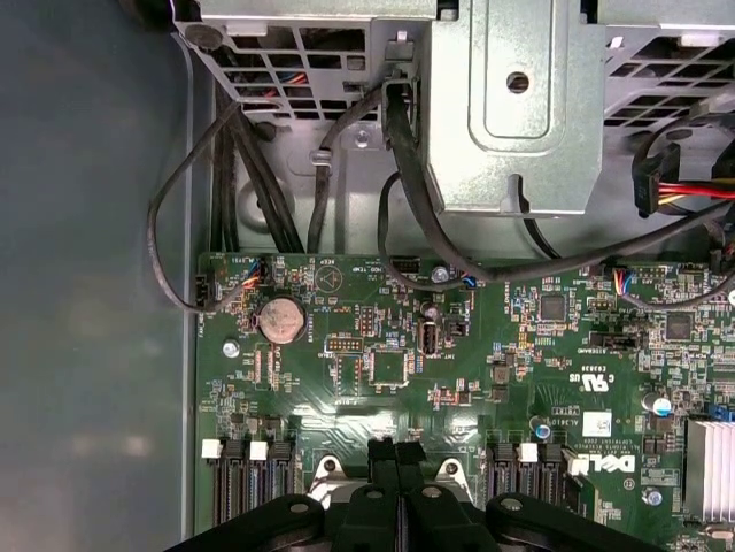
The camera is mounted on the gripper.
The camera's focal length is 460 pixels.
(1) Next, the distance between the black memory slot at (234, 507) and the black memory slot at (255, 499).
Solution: My estimate is 1.0 centimeters.
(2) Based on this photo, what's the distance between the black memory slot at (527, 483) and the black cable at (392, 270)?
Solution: I get 11.3 centimeters.
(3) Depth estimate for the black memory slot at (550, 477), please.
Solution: 20.1 centimeters or so.
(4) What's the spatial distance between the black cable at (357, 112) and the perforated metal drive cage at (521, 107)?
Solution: 8.3 centimeters
